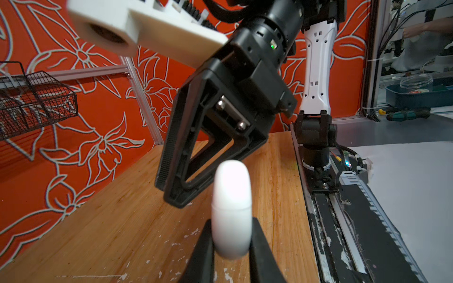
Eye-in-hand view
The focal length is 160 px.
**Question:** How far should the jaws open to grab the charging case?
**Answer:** I'd say 19 millimetres.

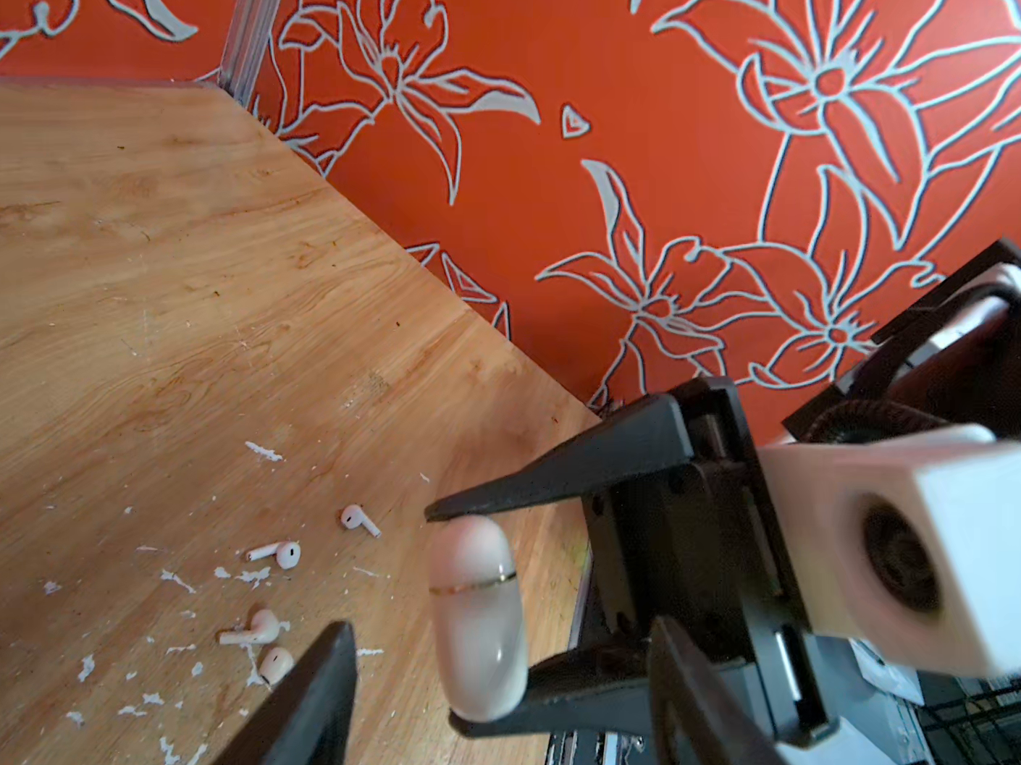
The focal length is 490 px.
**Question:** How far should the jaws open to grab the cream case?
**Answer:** I'd say 22 millimetres.

